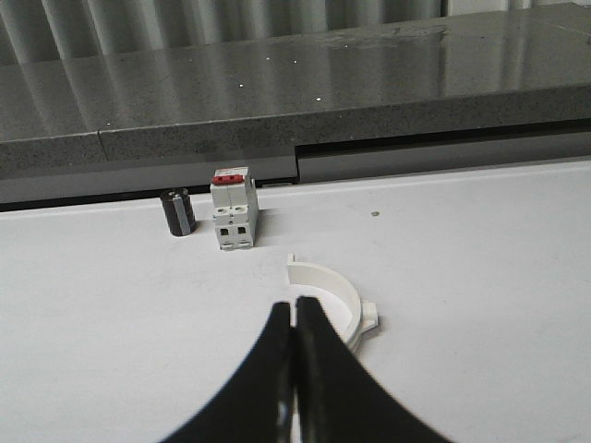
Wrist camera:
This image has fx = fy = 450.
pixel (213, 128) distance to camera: 21.0 inches
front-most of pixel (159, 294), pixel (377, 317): pixel (377, 317)
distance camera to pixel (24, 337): 15.2 inches
